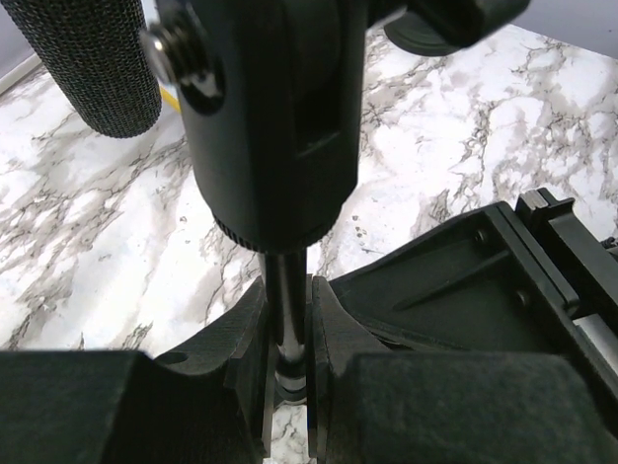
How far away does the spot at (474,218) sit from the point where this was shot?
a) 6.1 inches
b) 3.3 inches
a
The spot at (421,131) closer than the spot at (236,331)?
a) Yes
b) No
b
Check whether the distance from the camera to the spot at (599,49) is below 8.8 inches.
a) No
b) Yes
a
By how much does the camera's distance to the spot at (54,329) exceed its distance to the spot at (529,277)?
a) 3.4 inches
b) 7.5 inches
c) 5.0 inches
b
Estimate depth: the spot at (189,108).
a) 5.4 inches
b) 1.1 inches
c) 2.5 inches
c
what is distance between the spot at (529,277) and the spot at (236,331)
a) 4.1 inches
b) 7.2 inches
a
